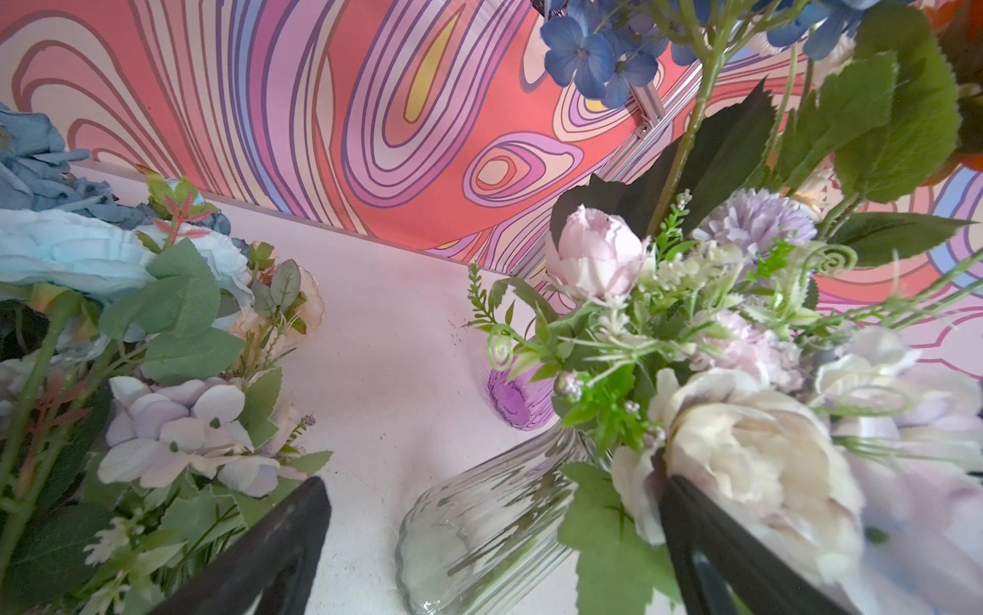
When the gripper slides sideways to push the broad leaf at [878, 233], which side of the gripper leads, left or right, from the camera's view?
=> right
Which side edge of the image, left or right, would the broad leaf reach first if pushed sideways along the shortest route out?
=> right
